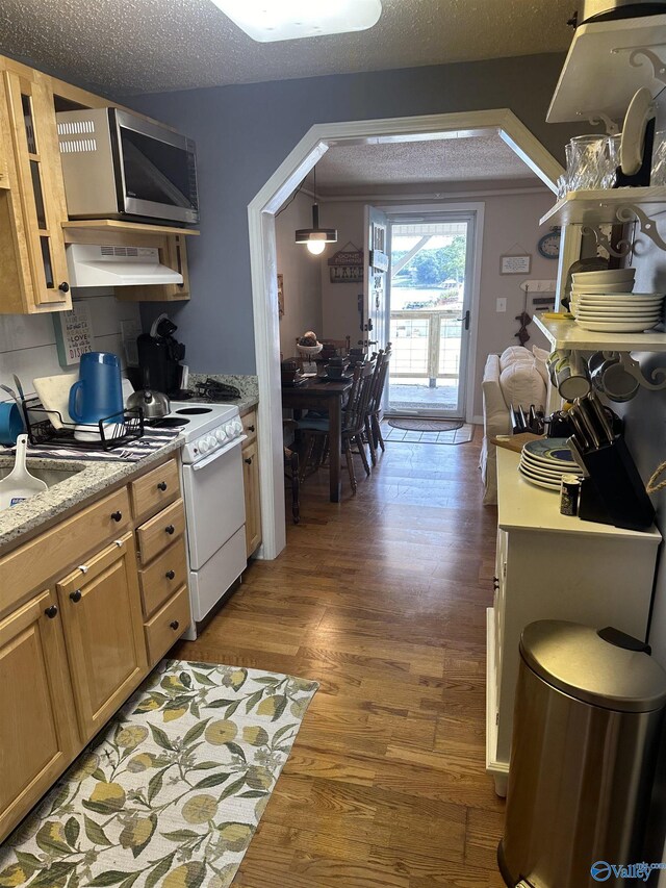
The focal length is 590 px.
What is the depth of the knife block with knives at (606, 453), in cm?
159.2
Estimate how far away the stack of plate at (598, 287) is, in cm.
156.8
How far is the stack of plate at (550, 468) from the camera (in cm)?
189.3
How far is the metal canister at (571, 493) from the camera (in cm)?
168.0
